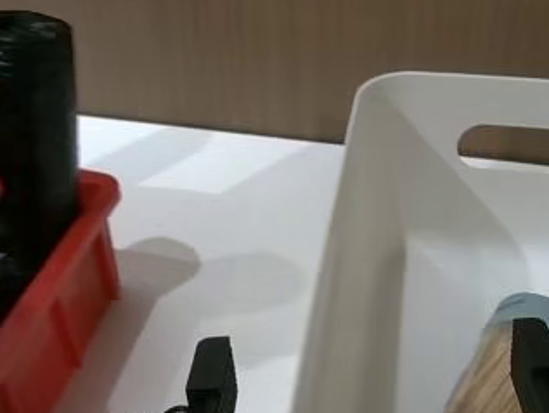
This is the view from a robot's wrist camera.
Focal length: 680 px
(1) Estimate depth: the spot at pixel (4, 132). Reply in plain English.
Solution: From the viewpoint of this photo, the spot at pixel (4, 132) is 31.5 cm away.
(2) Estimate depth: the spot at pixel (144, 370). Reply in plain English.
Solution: From the viewpoint of this photo, the spot at pixel (144, 370) is 36.8 cm away.
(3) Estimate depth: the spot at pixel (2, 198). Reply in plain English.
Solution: From the viewpoint of this photo, the spot at pixel (2, 198) is 33.7 cm away.
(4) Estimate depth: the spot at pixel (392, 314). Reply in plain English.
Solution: From the viewpoint of this photo, the spot at pixel (392, 314) is 38.4 cm away.
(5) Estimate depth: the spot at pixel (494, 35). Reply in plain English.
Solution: From the viewpoint of this photo, the spot at pixel (494, 35) is 43.2 cm away.
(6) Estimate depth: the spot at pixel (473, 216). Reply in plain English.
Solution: From the viewpoint of this photo, the spot at pixel (473, 216) is 40.3 cm away.
